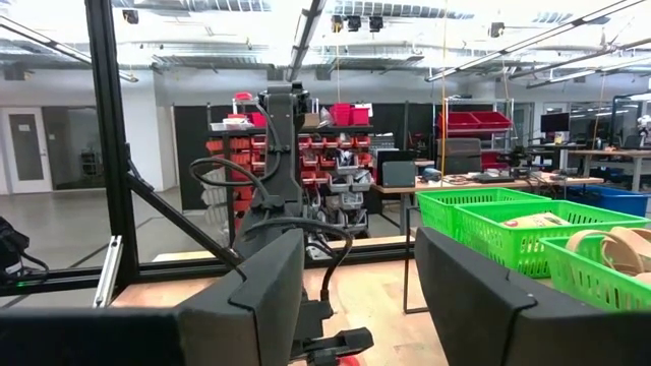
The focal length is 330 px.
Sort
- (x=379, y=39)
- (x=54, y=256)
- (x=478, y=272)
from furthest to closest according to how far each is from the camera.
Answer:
1. (x=379, y=39)
2. (x=54, y=256)
3. (x=478, y=272)

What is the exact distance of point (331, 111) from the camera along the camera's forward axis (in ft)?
8.11

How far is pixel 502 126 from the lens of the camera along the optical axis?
3521 mm

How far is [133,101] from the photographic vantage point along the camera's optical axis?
15.675 feet

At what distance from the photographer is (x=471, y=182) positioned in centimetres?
247.5

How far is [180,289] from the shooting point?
667mm

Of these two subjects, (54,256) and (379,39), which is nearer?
(54,256)

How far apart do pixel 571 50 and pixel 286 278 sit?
242.02 inches

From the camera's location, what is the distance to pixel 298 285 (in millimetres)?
93

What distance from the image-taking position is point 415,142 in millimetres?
4853

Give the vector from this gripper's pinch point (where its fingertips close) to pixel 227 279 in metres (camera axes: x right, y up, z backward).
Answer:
(-0.032, -0.002, 0.040)

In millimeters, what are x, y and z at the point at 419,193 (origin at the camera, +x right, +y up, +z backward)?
(142, -15, -513)

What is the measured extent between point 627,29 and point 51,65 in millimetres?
7807

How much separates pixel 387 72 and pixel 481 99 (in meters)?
1.55

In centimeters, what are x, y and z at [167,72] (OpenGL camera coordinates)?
(-240.8, 166.2, -486.1)

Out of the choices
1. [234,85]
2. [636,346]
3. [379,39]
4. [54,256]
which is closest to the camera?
[636,346]

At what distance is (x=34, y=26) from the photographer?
3784mm

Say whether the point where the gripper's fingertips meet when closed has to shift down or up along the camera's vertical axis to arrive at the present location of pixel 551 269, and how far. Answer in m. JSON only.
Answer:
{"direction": "down", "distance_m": 0.053}

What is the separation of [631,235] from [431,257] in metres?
0.26

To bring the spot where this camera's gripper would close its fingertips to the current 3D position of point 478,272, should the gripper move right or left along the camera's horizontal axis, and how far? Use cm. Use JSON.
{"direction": "right", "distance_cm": 2.2}

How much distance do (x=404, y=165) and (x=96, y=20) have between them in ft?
6.48

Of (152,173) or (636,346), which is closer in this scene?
(636,346)

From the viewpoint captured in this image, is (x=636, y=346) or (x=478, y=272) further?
(x=478, y=272)

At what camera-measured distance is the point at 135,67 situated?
4738mm

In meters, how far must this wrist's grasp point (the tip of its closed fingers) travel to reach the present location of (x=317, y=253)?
0.69

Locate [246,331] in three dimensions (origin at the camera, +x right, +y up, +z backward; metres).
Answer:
(-0.014, -0.025, -0.054)

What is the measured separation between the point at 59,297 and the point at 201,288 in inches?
11.09
